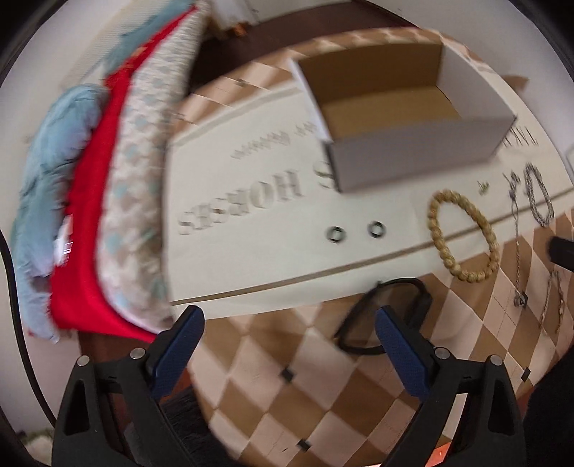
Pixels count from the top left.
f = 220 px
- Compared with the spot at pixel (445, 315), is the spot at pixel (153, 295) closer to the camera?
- No
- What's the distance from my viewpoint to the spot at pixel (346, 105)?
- About 20.4 centimetres
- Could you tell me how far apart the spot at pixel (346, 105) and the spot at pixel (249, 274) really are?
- About 20.7 centimetres
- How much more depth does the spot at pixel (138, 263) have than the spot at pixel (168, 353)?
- About 19.3 centimetres
